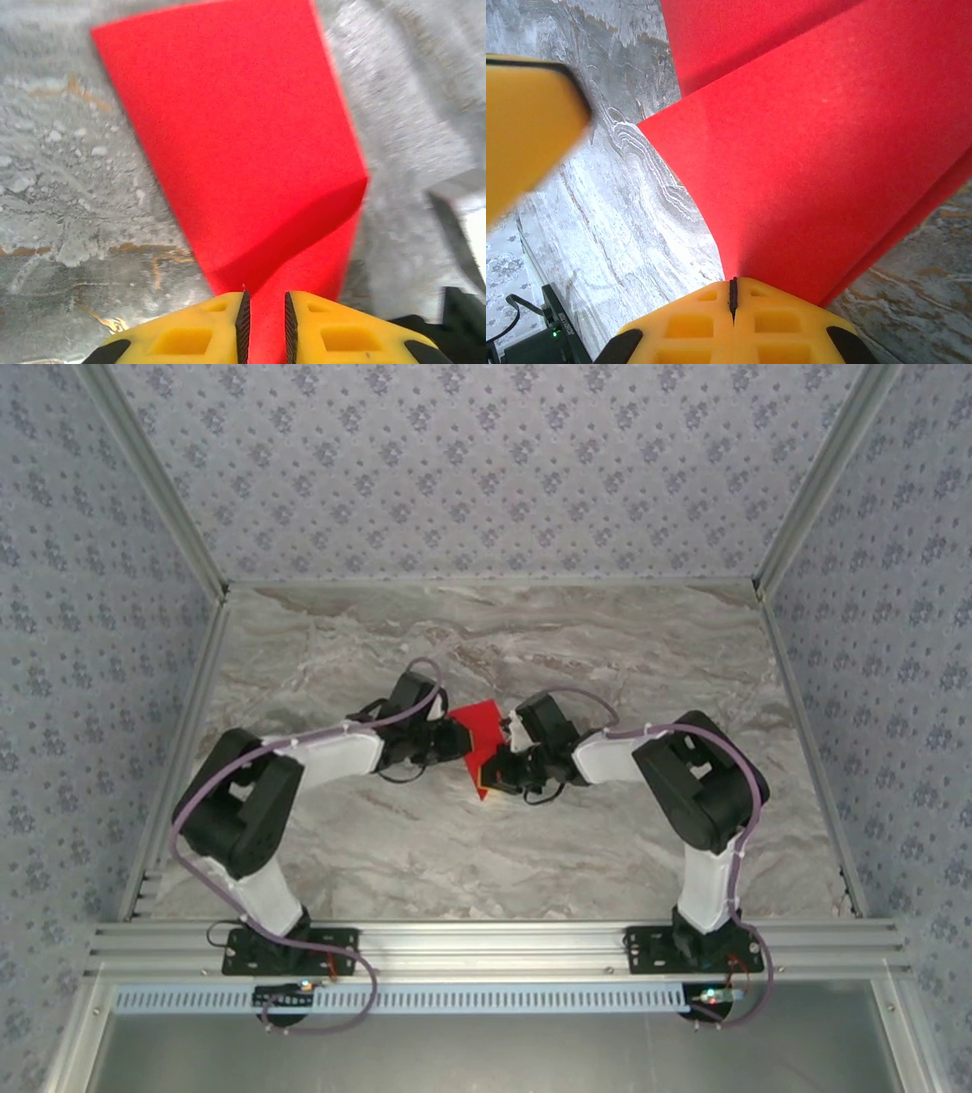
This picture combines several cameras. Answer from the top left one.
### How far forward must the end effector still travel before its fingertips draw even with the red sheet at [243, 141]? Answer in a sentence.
Only counting the approach direction, the red sheet at [243, 141] is forward of the fingertip plane by 5.4 centimeters.

